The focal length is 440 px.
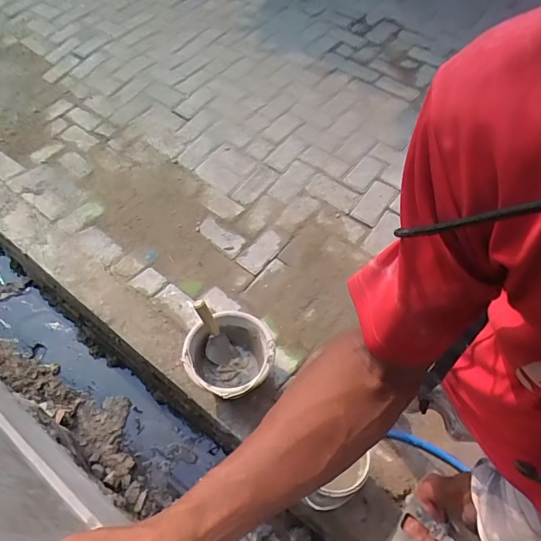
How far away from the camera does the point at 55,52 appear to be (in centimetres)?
206.2

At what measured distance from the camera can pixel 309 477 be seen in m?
0.367

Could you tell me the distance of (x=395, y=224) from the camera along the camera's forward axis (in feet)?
5.076

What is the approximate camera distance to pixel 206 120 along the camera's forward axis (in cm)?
180.0

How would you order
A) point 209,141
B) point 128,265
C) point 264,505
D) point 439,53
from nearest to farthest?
point 264,505 < point 128,265 < point 209,141 < point 439,53

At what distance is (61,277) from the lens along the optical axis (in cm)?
146.6

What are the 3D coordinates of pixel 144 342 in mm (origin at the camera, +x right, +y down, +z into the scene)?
(-384, 220, 1356)

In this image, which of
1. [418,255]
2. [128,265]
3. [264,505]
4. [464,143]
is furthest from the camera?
[128,265]

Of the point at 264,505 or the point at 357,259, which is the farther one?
the point at 357,259

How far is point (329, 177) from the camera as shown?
1657 millimetres

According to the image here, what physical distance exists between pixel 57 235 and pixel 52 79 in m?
0.912

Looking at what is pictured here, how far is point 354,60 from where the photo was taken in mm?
2016

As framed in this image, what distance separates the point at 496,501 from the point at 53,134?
1.889m

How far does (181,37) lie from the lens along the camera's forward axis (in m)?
2.032

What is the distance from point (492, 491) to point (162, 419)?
1131 millimetres

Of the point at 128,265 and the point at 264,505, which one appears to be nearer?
the point at 264,505

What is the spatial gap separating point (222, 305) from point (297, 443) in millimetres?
1099

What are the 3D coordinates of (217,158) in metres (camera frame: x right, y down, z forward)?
(-0.202, -0.429, 1.702)

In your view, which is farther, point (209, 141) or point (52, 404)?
point (209, 141)

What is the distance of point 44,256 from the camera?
58.96 inches

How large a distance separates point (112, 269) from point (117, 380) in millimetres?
418

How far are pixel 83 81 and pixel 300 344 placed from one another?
1517 mm

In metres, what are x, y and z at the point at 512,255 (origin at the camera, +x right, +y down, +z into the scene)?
(0.140, -0.009, 0.257)
